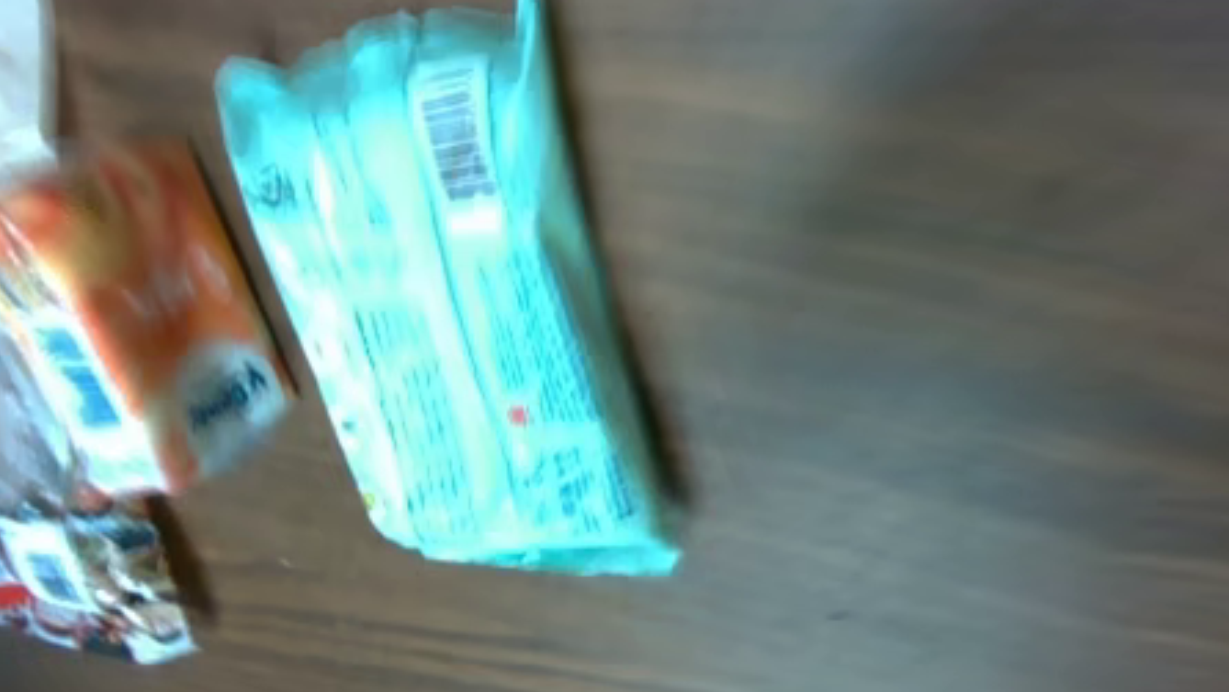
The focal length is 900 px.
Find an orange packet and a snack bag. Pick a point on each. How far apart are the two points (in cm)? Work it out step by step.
Orange packet: pixel (92, 243), depth ≈ 19.0 cm
Snack bag: pixel (398, 150), depth ≈ 17.3 cm
Offset across the image ≈ 7.2 cm
Depth offset = 19.0 - 17.3 = 1.7 cm
Distance = √(offset across the image² + depth offset²) = √(7.2² + 1.7²) = 7.4 cm
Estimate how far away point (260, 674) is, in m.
0.33
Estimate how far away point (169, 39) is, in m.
0.20
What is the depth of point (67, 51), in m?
0.21
